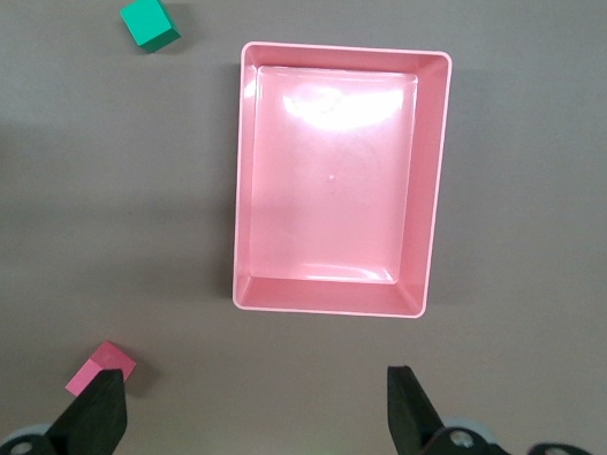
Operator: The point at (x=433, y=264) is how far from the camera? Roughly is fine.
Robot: ~26 in
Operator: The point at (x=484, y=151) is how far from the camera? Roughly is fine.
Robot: ~24 in
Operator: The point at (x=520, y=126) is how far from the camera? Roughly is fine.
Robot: ~24 in
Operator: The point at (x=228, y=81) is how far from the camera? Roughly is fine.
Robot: ~23 in
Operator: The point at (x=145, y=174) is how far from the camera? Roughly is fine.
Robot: ~24 in
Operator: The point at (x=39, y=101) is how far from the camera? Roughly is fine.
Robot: ~23 in
